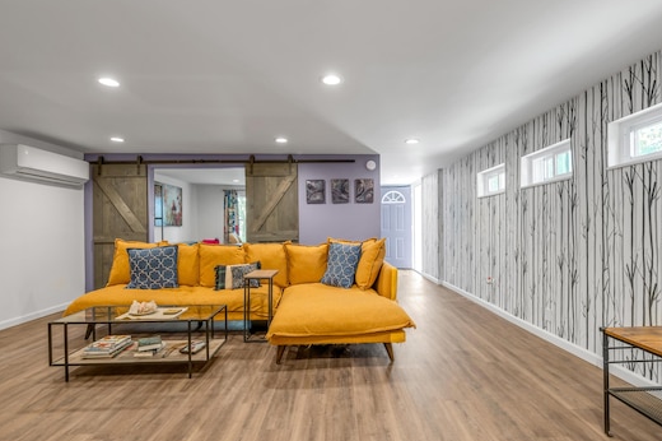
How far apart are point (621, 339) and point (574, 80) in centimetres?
201

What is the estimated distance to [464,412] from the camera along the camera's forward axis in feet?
6.94

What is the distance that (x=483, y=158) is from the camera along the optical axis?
16.5ft

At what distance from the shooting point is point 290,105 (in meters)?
3.39

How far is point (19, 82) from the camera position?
292cm

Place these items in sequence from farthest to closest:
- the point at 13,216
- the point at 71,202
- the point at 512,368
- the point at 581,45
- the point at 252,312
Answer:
the point at 71,202
the point at 13,216
the point at 252,312
the point at 512,368
the point at 581,45

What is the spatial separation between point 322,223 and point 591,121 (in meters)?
3.77

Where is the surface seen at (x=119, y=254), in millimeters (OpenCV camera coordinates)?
(-2463, 395, 4187)

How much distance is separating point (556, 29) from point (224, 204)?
8623mm

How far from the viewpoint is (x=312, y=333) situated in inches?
109

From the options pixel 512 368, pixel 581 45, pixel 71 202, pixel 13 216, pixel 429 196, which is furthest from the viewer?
pixel 429 196

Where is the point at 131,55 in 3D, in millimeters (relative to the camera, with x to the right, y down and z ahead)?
(-1338, -1111, 2422)

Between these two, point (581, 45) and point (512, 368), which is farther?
point (512, 368)

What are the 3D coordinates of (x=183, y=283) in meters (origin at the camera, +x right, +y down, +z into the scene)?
(-1.70, 0.73, 4.13)

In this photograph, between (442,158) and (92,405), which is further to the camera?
(442,158)

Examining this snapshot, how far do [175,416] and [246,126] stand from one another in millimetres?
3058

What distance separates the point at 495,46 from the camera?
2222 millimetres

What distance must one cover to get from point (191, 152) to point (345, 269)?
3.29m

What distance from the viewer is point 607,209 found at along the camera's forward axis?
267cm

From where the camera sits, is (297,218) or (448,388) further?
(297,218)

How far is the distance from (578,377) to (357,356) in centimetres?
170

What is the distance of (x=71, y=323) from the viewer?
2.77 m

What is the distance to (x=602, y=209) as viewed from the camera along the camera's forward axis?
2722 mm
